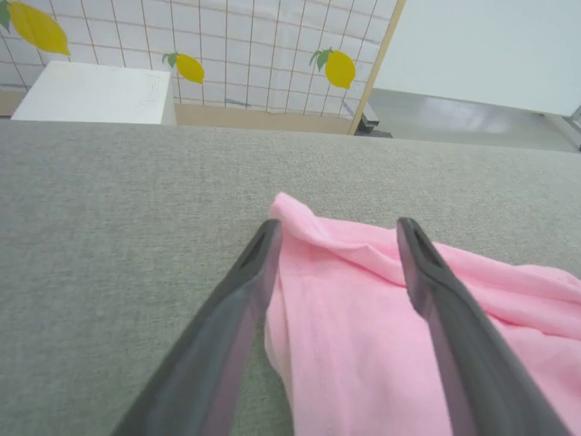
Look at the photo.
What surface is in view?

A flat grey surface

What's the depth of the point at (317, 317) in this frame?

It's about 13.0 centimetres away.

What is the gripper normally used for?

It is used for grasping and holding objects.

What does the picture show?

A crumpled pink cloth lies in front of a white box-like object and a grid-patterned backdrop with lemons.

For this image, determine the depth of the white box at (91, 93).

The depth is 56.7 centimetres.

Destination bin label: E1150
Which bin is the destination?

The destination is bin E1150.

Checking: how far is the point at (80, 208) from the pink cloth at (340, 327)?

Estimated: 15.0 centimetres.

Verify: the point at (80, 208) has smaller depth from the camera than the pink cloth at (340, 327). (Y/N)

N.

